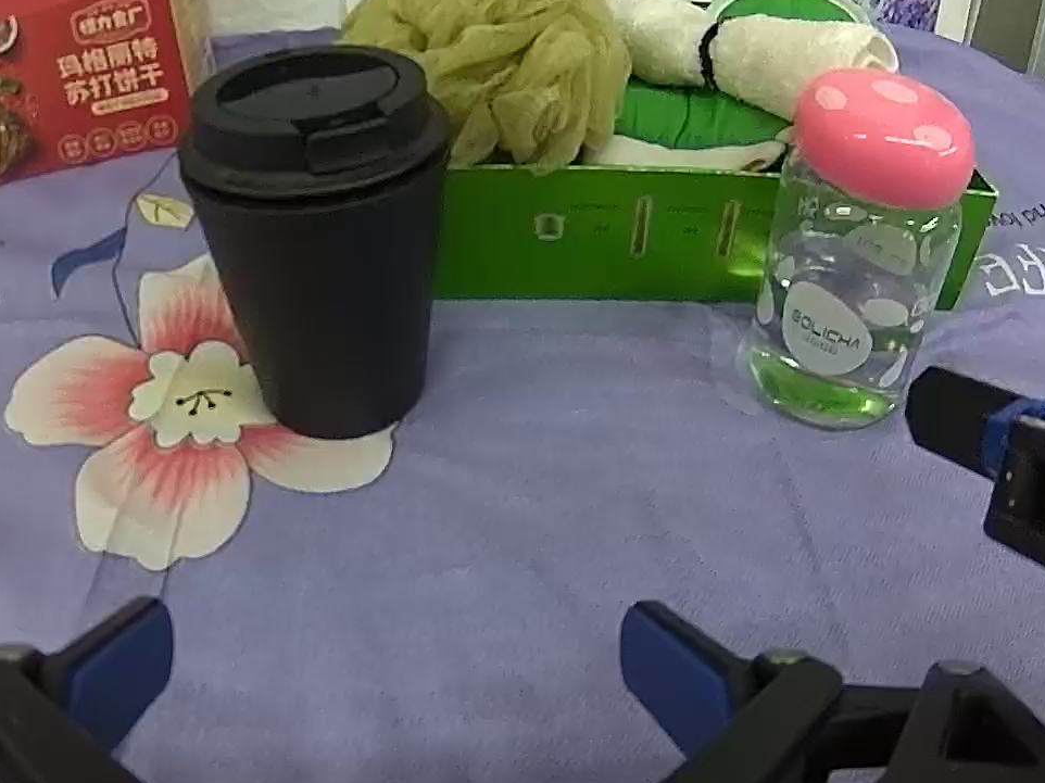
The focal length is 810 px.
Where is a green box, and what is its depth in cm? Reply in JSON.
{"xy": [576, 232], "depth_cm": 31.9}
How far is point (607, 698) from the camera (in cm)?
21.1
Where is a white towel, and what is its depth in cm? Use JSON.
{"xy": [763, 57], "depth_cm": 29.1}
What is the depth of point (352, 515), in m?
0.267
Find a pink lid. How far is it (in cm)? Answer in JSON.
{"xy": [878, 135], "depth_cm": 20.8}
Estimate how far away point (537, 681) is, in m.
0.217
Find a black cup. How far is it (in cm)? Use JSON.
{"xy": [311, 154], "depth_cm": 21.1}
